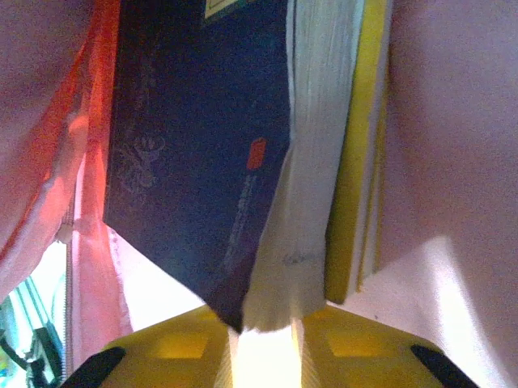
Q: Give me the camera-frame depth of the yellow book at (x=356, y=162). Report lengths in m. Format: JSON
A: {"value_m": 0.079}
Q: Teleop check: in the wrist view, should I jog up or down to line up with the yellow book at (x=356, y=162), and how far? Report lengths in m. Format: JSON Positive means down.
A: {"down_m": -0.045}
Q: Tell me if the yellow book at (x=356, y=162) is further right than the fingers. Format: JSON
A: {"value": true}
